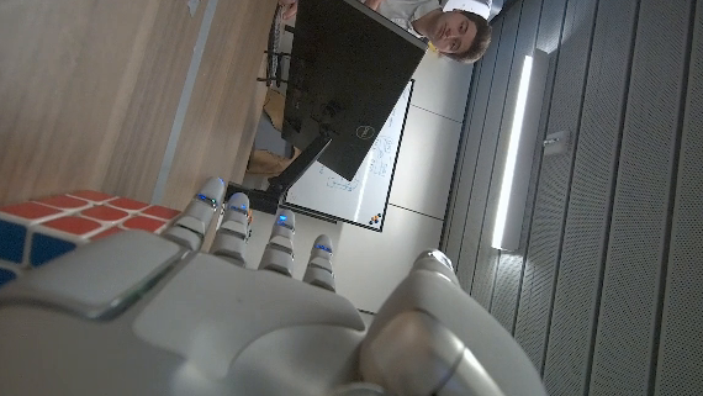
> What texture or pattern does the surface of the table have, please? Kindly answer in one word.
Woodgrain
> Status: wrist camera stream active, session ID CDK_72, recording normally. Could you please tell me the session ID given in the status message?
The session ID is CDK_72.
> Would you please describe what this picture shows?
A sideways view past a pale robotic hand shows a puzzle cube on a wooden table, the back of a Dell monitor, a person looking towards the camera, and a whiteboard on the wall.
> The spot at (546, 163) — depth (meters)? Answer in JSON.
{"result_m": 1.73}
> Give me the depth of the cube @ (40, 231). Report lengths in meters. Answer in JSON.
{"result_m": 0.09}
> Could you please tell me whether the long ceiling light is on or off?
The long ceiling light is on.
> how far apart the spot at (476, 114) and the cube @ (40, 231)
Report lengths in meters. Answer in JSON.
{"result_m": 2.67}
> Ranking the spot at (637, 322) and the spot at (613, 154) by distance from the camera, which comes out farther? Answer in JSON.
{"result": "spot at (613, 154)"}
